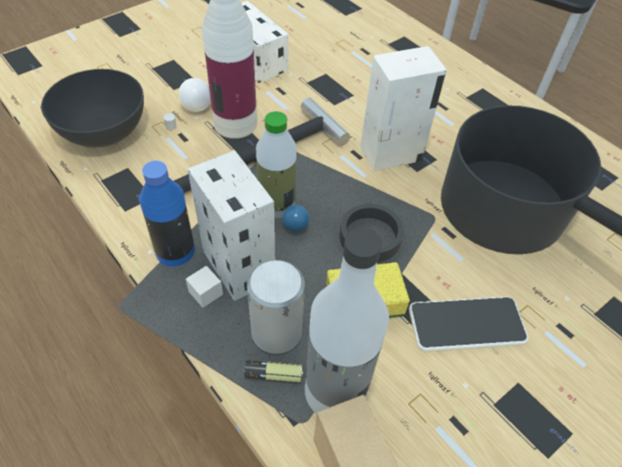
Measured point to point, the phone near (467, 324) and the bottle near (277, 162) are 0.334 metres apart.
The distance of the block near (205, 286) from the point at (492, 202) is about 0.403 metres.
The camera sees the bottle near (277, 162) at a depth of 0.772 metres.
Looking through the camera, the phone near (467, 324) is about 0.754 metres away.
